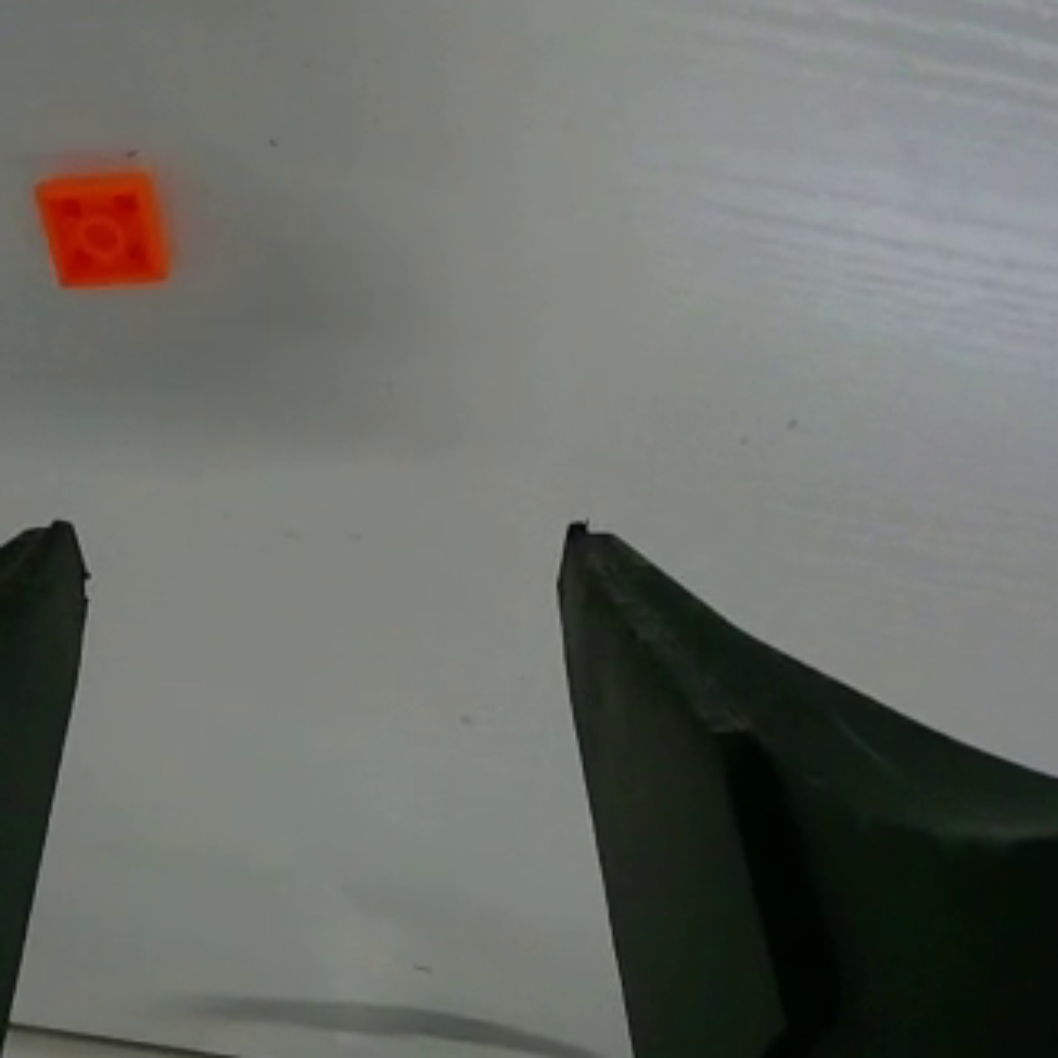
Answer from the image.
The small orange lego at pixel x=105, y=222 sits 181 mm from the camera.
